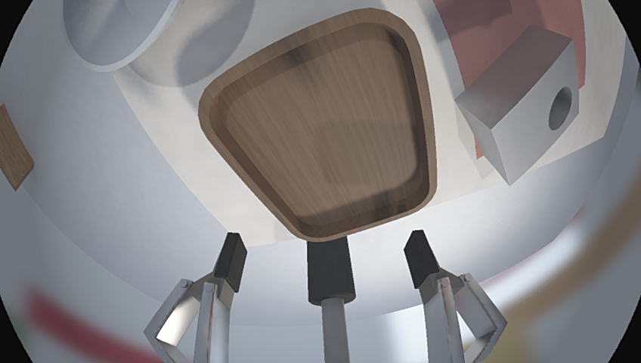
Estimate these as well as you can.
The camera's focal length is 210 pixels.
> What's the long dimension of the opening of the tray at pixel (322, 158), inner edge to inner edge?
0.151 m.
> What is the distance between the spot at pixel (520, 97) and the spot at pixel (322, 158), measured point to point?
0.143 m.
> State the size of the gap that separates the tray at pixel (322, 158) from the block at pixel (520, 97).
0.030 m.
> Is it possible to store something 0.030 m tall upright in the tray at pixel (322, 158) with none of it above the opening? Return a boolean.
False
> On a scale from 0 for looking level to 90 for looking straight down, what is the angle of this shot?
48°.
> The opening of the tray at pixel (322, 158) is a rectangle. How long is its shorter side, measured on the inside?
0.119 m.
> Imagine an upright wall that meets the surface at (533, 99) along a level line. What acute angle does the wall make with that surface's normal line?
0°.
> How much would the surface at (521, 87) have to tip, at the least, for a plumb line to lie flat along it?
0°.
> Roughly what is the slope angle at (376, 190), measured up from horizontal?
0°.
